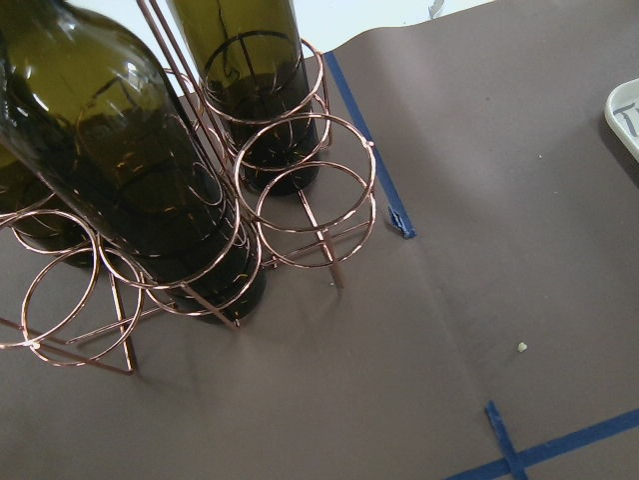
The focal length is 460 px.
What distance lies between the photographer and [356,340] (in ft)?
1.15

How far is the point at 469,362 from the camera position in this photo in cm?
33.7

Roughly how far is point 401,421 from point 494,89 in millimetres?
309

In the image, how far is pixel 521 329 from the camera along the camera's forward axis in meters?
0.34

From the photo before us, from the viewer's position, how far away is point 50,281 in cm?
39.7

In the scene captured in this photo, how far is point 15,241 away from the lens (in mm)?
417

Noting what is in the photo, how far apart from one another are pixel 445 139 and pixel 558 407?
0.23 m

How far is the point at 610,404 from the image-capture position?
0.32m

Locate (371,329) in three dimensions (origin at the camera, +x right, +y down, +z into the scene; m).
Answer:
(0.040, 0.066, 0.354)

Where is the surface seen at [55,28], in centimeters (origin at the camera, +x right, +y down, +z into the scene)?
(-9.6, -7.8, 16.8)

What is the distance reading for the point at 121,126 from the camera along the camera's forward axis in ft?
0.62

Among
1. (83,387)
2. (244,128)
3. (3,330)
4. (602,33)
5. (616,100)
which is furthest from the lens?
(602,33)

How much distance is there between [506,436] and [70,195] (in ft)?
0.99

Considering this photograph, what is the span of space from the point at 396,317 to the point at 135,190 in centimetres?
21.8

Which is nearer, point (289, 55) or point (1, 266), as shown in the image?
point (289, 55)

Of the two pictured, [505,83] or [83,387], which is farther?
[505,83]

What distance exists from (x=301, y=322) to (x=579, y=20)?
0.41 metres

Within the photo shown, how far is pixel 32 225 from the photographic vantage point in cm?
33.4

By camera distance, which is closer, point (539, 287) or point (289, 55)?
point (289, 55)

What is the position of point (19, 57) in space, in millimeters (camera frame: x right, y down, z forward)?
(-107, -66, 164)

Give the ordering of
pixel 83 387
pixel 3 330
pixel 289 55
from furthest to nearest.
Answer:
pixel 3 330 > pixel 83 387 > pixel 289 55

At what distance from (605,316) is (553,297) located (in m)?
0.04

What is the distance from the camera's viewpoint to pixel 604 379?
323 mm
